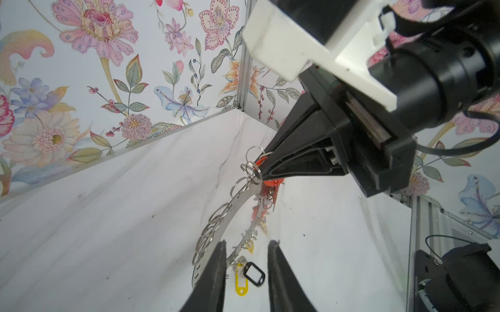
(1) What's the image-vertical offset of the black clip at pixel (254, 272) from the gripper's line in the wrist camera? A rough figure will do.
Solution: 10 inches down
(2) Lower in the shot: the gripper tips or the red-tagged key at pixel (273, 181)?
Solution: the gripper tips
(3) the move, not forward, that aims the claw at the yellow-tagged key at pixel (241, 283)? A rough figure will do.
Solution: 0 inches left / 10 inches down
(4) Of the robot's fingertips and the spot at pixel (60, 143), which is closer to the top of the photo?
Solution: the spot at pixel (60, 143)
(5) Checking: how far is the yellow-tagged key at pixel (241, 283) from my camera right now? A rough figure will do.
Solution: 12 inches
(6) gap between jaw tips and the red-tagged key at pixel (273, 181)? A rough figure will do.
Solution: 4 inches
